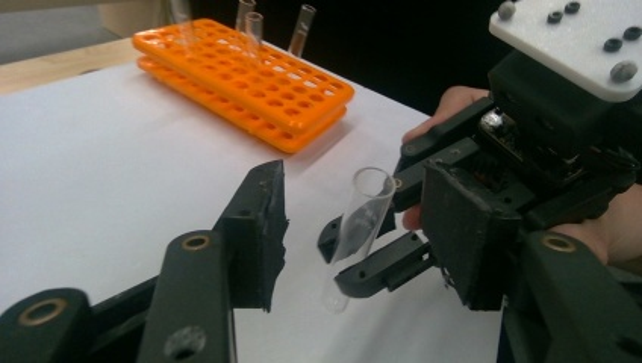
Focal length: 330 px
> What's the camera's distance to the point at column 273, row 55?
0.412m
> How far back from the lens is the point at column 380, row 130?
0.424m
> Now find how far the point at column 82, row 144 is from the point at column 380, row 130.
0.324m
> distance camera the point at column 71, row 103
0.338m
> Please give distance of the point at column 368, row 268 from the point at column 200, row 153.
0.244m
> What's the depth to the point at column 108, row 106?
0.346m
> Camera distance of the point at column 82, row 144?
0.298m
